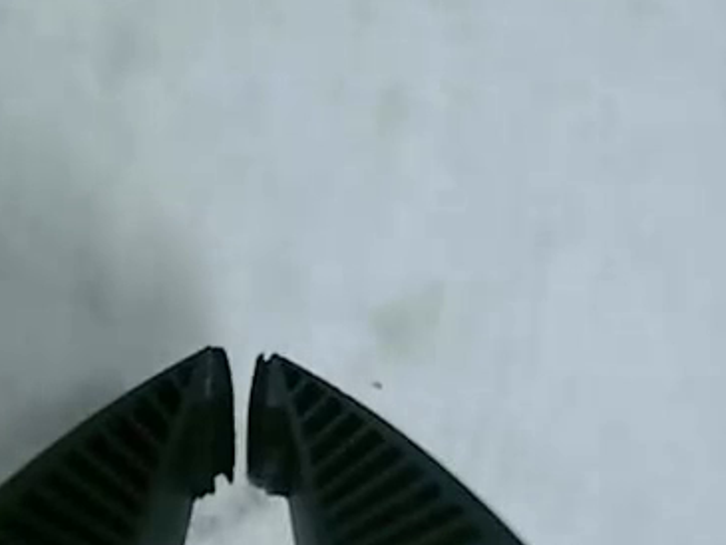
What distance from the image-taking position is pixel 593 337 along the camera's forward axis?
6.31 inches

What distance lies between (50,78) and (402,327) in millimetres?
66

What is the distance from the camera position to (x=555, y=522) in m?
0.158

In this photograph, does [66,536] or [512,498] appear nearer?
[66,536]

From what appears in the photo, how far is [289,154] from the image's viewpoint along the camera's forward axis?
138 mm

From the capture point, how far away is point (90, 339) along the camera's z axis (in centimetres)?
12.7

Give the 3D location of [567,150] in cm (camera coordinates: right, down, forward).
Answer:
(3.5, -2.1, 15.8)

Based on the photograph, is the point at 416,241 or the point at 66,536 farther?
the point at 416,241

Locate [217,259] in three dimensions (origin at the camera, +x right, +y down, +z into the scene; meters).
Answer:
(-0.022, -0.002, 0.134)

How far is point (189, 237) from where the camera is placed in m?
0.132

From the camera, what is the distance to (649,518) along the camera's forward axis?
0.542ft

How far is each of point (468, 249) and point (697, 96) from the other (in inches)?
2.12

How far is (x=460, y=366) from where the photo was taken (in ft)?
0.493

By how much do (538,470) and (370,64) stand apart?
74 mm

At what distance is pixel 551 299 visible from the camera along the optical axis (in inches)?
6.18

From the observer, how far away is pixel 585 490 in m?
0.160

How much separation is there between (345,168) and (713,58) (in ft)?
0.245

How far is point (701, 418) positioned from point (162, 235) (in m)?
0.104

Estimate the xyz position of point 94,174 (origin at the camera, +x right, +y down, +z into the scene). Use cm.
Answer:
(-3.9, -1.4, 12.7)

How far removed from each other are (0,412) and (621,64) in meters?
0.118

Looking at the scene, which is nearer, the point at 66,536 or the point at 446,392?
the point at 66,536
